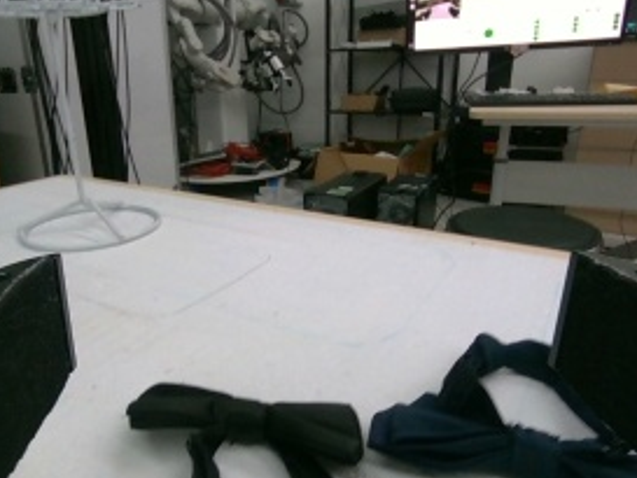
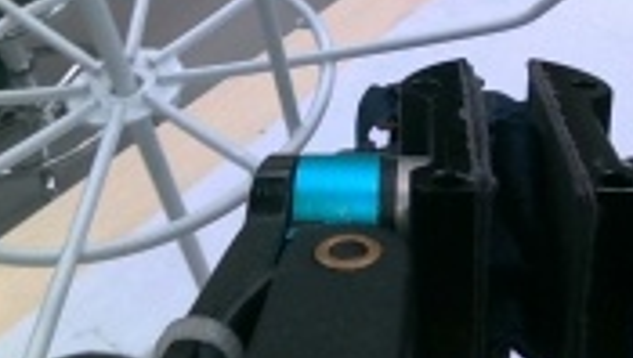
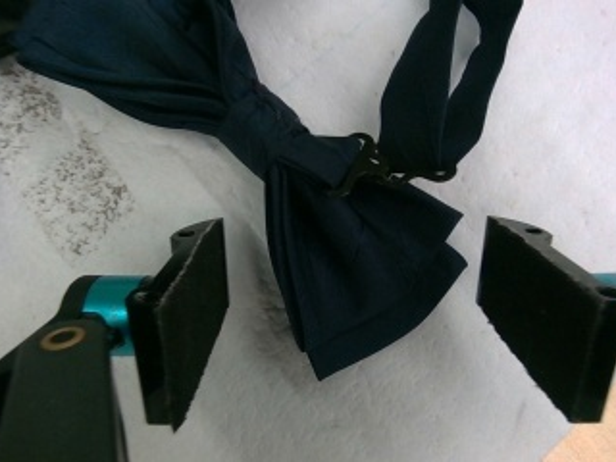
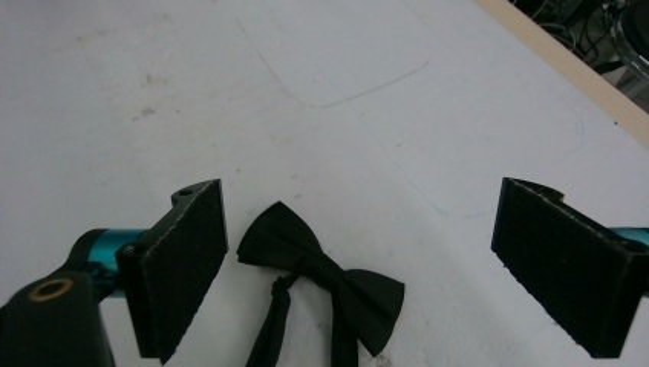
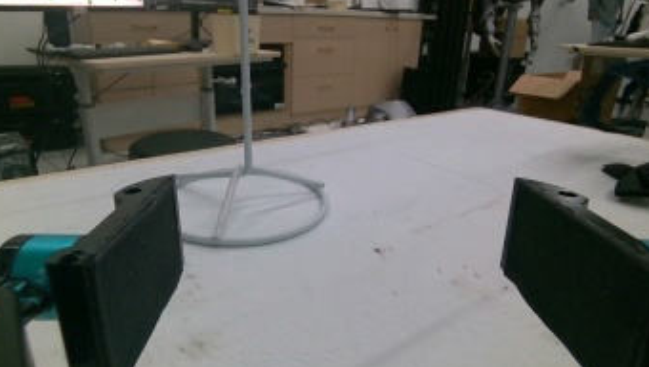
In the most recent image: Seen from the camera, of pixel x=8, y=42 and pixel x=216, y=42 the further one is pixel x=8, y=42.
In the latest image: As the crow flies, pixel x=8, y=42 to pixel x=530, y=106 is 2.99 m.
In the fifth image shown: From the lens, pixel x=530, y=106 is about 2.24 m away.
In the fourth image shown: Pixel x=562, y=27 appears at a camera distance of 1.39 m.
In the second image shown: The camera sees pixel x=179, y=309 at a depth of 0.40 m.
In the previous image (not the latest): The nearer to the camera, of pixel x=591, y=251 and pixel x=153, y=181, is pixel x=591, y=251.
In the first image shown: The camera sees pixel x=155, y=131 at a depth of 2.59 m.
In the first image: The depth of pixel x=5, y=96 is 2.04 m.
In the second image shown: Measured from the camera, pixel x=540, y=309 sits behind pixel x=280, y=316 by 0.03 m.
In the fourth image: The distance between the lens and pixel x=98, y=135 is 0.23 m.
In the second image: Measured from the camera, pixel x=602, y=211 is 0.08 m away.
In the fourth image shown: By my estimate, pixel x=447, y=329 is 0.19 m from the camera.
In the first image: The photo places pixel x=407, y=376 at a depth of 0.26 m.
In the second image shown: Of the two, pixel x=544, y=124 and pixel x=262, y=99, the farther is pixel x=262, y=99.
